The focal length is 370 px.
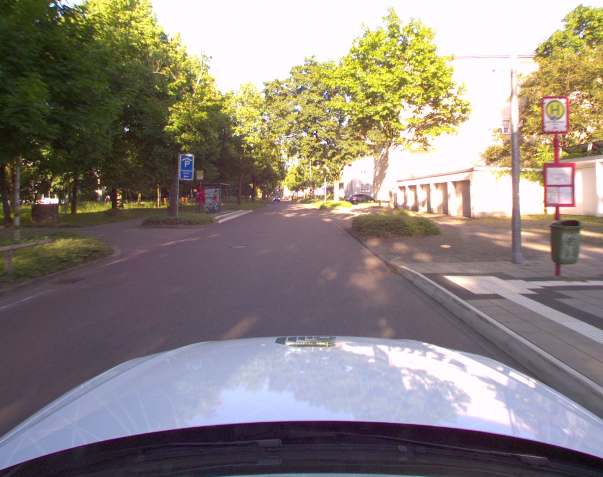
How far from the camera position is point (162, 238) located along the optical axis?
15.3 meters

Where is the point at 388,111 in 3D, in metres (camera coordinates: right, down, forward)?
(2.99, -4.35, 12.42)

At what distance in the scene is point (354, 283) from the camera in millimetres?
7143

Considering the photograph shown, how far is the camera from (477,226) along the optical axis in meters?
15.1

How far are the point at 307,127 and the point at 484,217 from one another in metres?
24.0

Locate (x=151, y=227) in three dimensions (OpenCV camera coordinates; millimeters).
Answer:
(-7390, -598, 18325)

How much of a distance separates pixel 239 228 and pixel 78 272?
34.8 ft

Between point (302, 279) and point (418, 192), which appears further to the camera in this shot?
point (418, 192)

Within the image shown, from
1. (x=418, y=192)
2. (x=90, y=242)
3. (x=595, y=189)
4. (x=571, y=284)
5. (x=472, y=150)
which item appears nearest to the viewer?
(x=571, y=284)

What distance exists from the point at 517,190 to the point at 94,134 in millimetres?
9801

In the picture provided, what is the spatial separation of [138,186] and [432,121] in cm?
2020

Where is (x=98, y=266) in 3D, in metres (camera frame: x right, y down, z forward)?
(-5.01, 0.65, 9.26)

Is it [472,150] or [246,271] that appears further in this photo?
[472,150]

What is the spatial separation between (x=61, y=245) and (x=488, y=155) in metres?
26.5

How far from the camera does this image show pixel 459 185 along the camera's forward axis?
2039 cm

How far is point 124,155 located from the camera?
69.0 feet

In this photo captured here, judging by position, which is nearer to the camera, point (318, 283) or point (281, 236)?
point (318, 283)

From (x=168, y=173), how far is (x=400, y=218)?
24.4m

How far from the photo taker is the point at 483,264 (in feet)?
26.3

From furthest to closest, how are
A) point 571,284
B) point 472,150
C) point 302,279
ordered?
point 472,150 → point 302,279 → point 571,284

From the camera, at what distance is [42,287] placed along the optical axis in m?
7.32

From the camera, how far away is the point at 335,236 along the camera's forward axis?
1453 centimetres

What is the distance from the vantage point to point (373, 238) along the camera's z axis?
1256 cm
